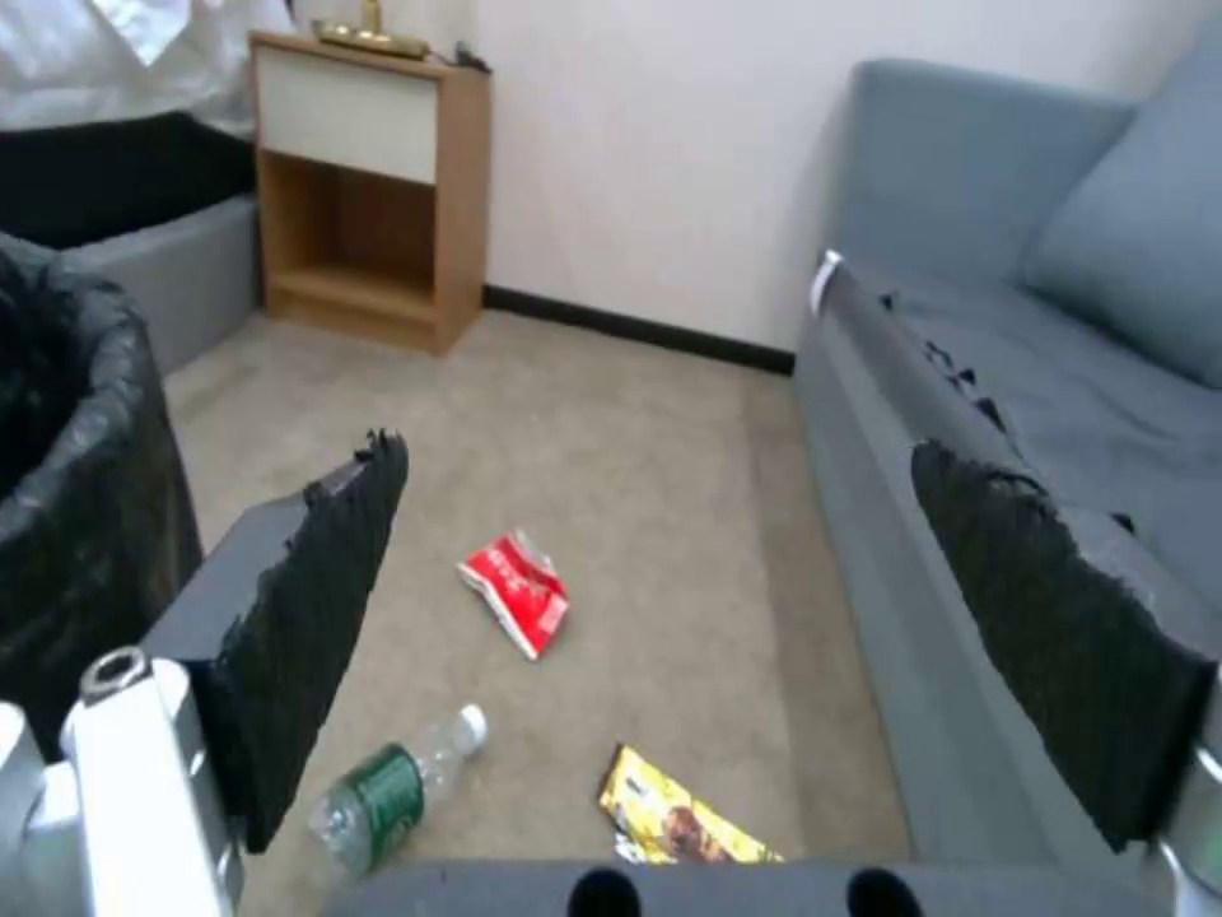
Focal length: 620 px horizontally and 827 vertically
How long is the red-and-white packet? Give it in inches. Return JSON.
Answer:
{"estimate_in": 5.9}
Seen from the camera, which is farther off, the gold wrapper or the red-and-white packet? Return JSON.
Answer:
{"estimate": "red-and-white packet"}
